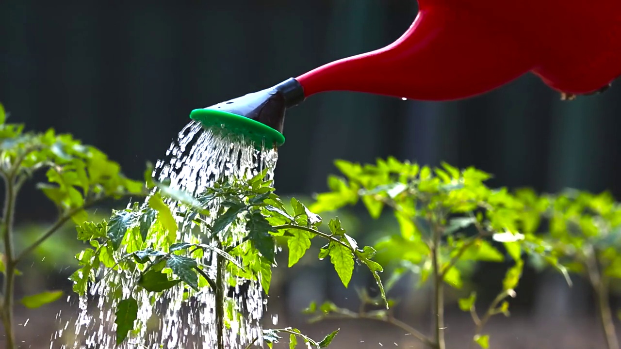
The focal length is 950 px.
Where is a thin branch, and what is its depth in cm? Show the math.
Pixel: (378, 318)
Opposite edges: (311, 320), (434, 342)
Apparent size = sqrt((434 - 311)^2 + (342 - 320)^2) = 125 px
True size ≈ 12.9 cm
Distance from the camera = focal length * true size / apparent size = 950 * 12.9 / 125 = 98.0 cm
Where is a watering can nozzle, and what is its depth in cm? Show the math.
Pixel: (254, 112)
Opposite edges: (192, 118), (303, 100)
Apparent size = sqrt((303 - 192)^2 + (118 - 100)^2) = 112 px
True size ≈ 9.3 cm
Distance from the camera = focal length * true size / apparent size = 950 * 9.3 / 112 = 78.9 cm
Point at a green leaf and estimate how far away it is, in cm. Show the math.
Pixel: (261, 236)
Opposite edges: (252, 212), (272, 263)
Apparent size = sqrt((272 - 252)^2 + (263 - 212)^2) = 55 px
True size ≈ 3.9 cm
Distance from the camera = focal length * true size / apparent size = 950 * 3.9 / 55 = 67.4 cm
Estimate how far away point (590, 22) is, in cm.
87.9
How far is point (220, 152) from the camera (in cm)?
82.7
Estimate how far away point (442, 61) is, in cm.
86.5
